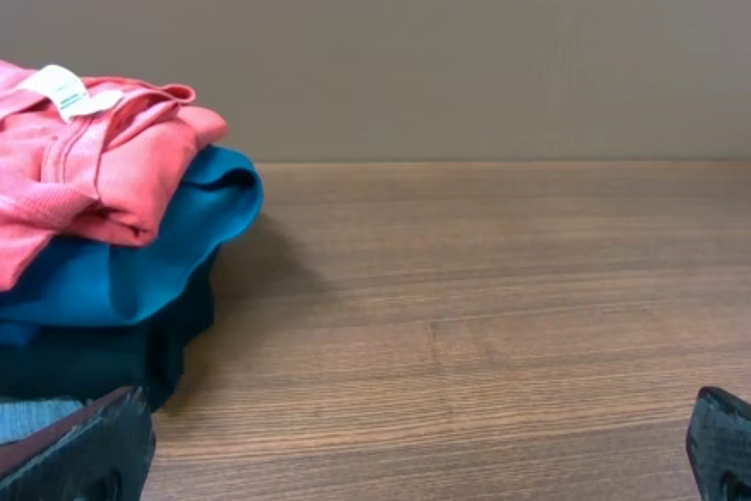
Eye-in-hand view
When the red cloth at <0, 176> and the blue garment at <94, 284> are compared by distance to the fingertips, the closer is the blue garment.
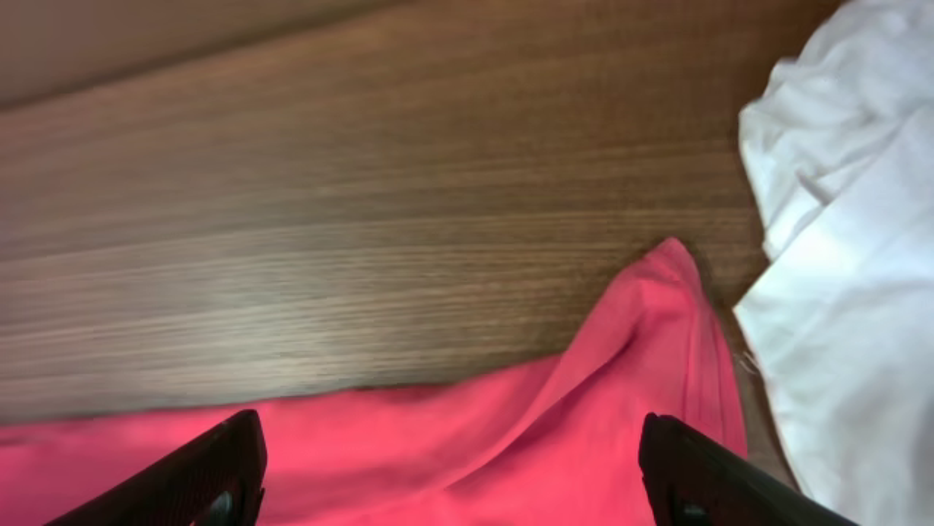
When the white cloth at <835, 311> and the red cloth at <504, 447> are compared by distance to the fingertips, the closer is the red cloth.
